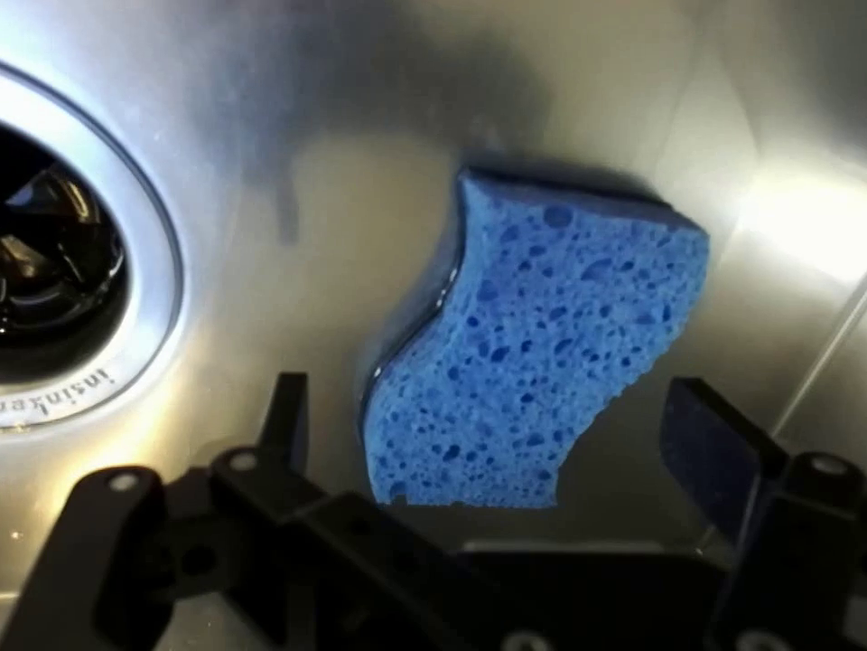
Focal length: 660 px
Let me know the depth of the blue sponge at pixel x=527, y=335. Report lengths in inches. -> 7.4 inches
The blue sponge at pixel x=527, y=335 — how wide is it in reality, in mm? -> 67 millimetres
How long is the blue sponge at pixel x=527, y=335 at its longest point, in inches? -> 4.4 inches
